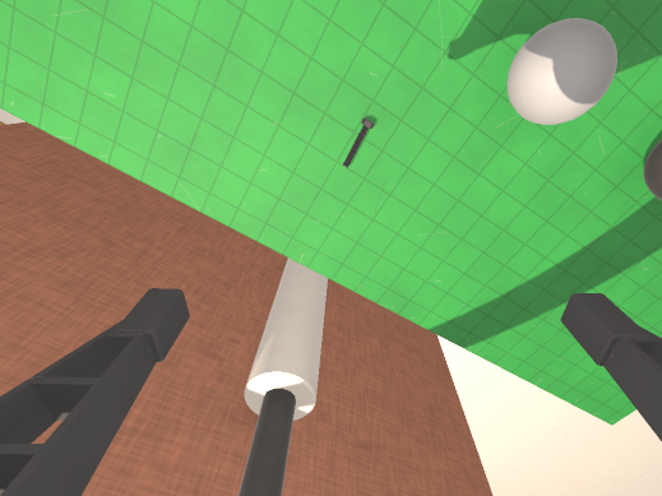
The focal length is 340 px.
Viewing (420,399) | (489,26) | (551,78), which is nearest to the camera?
(551,78)

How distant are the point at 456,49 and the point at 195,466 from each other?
484 mm

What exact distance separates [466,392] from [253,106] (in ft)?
5.205

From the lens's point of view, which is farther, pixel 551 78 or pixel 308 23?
pixel 308 23

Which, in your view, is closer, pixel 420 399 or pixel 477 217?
pixel 477 217

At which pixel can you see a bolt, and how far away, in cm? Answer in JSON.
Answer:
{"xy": [359, 140], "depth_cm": 29.7}

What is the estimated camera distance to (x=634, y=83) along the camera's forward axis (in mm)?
274

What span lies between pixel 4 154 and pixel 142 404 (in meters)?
0.542

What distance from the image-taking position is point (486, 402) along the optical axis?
5.007ft

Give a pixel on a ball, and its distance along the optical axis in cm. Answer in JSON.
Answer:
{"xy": [561, 72], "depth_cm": 21.8}

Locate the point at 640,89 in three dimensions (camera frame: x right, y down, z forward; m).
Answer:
(0.254, -0.129, 0.275)

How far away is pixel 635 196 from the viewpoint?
313mm

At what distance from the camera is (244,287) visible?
2.230 ft

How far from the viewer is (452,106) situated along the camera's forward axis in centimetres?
28.8

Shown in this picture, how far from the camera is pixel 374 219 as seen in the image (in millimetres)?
335

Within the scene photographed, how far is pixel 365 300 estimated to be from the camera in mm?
894

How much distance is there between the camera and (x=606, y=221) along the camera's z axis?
0.325 meters

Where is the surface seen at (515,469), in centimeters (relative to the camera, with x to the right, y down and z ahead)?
(99.4, 119.4, 174.3)

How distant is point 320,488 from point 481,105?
0.474 metres
